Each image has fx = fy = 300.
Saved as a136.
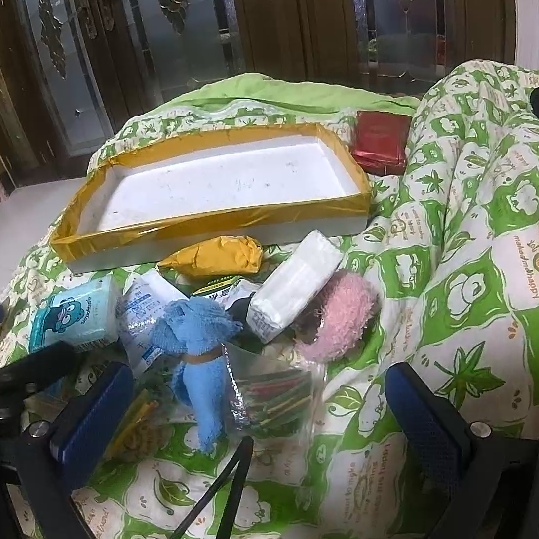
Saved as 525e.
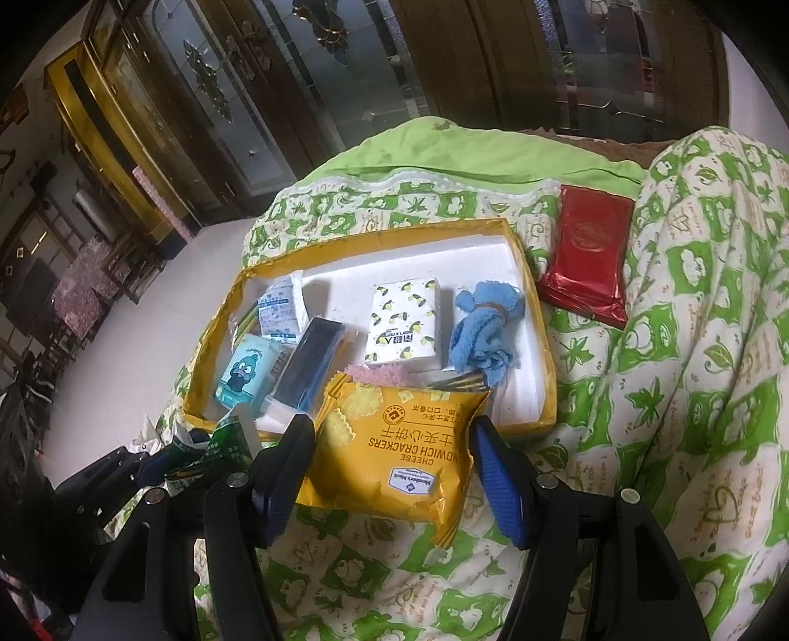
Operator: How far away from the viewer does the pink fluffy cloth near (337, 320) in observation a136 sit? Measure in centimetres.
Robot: approx. 15.2cm
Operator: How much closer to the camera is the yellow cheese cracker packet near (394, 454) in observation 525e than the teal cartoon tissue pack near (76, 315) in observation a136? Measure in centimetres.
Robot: 8.1cm
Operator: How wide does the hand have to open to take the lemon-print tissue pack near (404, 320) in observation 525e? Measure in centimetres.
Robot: approx. 5.3cm
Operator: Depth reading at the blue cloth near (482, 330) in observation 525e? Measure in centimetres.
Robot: approx. 18.6cm
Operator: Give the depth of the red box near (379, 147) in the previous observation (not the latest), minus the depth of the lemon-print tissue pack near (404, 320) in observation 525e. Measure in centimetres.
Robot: 8.6cm
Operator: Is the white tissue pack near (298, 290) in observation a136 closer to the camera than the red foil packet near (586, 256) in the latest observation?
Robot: yes
